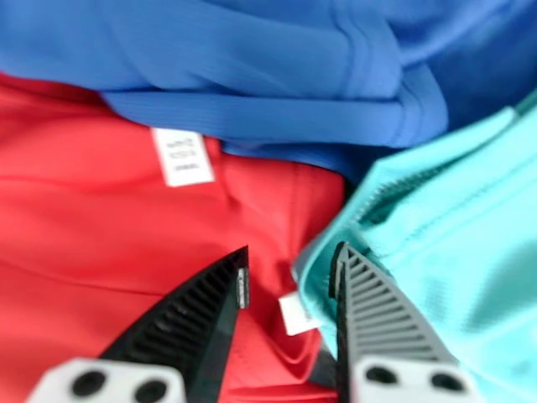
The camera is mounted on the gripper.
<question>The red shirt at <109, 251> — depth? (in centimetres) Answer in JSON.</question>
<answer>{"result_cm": 12.4}</answer>
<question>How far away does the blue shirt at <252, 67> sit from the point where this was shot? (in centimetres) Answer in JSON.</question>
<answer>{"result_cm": 9.7}</answer>
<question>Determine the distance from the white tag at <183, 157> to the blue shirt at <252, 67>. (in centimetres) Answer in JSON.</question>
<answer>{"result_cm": 3.1}</answer>
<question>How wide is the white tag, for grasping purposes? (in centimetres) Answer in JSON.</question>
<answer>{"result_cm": 1.4}</answer>
